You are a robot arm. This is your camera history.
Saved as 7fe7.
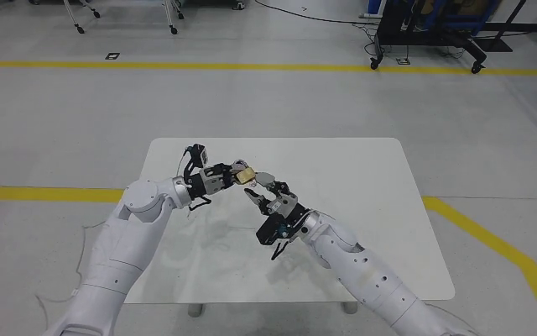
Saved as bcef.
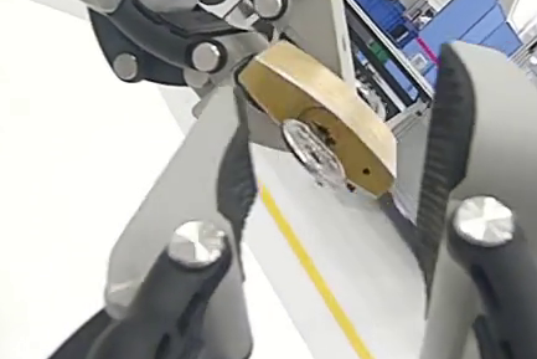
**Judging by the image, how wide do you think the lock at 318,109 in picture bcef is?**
0.9 inches

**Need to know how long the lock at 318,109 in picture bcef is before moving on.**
1.9 inches

